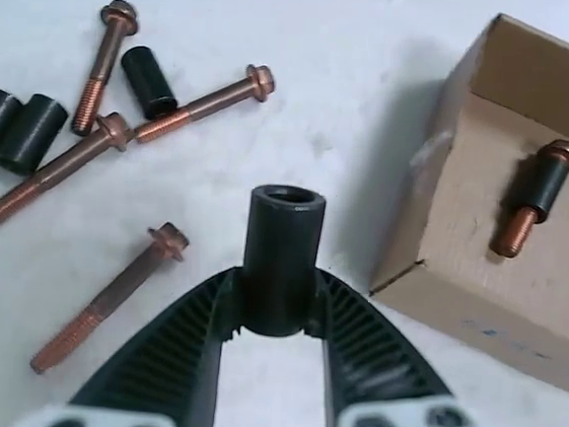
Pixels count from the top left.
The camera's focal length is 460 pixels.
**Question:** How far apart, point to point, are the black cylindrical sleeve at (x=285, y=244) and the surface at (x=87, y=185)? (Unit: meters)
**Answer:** A straight line from the black cylindrical sleeve at (x=285, y=244) to the surface at (x=87, y=185) would be 0.139 m long.

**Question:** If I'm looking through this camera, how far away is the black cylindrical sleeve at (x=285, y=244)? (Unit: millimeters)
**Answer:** From the lens, the black cylindrical sleeve at (x=285, y=244) is about 111 mm away.

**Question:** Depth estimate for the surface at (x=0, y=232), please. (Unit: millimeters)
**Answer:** The range from the camera to the surface at (x=0, y=232) is 200 mm.

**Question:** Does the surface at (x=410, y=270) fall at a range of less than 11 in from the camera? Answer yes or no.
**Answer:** yes

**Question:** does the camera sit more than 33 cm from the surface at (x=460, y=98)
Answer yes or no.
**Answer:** no

